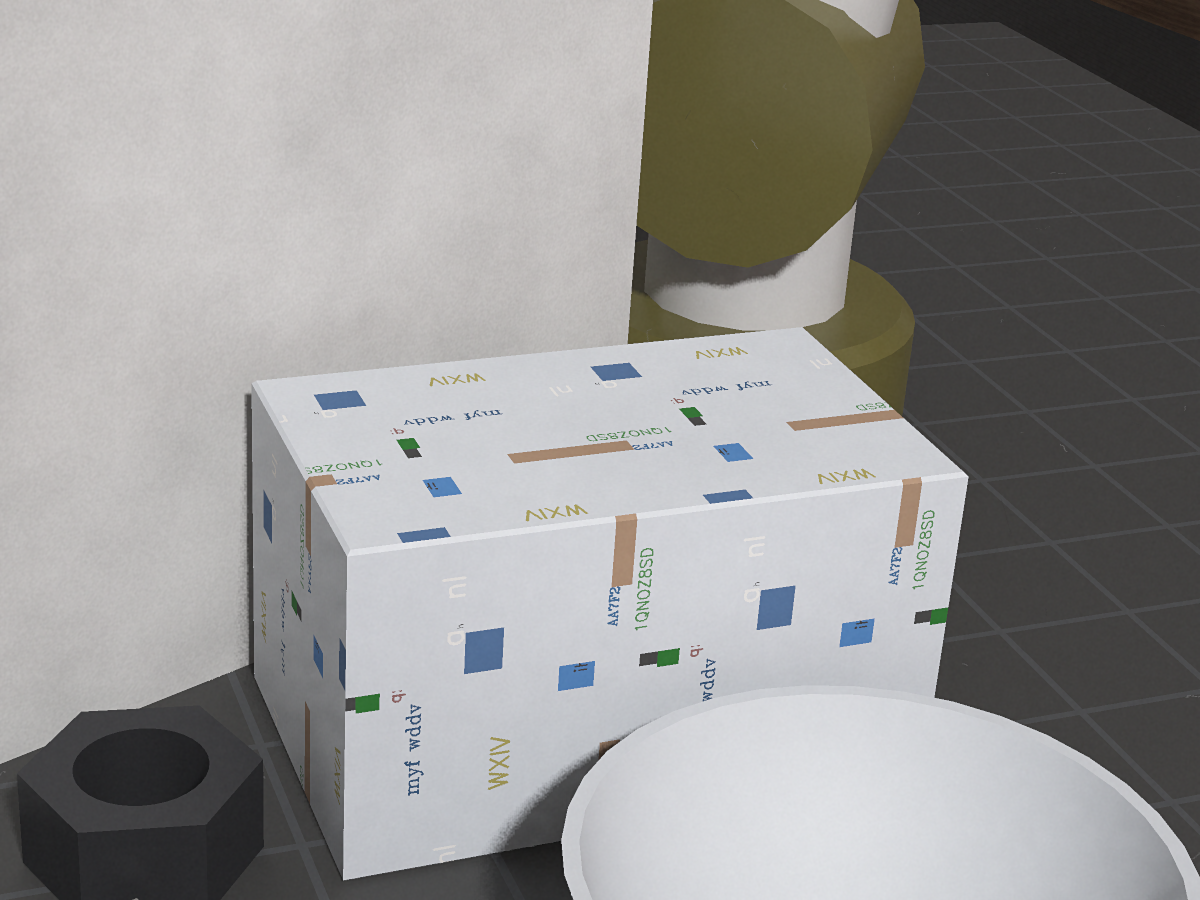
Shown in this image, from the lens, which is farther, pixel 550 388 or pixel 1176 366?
pixel 1176 366

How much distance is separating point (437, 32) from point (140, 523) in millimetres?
116

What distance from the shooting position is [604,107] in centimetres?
48.7

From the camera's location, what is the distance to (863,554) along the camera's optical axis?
0.418 meters

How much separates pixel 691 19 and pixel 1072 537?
16.0 centimetres

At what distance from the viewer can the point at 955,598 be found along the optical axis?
51.8cm

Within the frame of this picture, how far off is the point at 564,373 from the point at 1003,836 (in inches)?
5.02

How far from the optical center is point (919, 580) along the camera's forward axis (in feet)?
1.398

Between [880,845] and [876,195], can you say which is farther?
[876,195]

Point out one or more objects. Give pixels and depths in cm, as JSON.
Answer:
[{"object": "nut", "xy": [147, 838], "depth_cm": 38.7}]

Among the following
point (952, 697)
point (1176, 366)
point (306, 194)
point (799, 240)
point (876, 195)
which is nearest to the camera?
point (306, 194)

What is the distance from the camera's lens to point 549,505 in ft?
1.299

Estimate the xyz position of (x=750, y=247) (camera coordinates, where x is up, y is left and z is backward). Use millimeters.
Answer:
(50, -37, -543)

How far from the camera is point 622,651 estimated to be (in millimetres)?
407

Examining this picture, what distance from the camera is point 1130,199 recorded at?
2.573ft

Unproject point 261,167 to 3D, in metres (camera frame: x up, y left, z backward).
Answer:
(0.055, 0.066, -0.426)

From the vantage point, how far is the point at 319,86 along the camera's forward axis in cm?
42.8

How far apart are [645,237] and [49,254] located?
0.342m
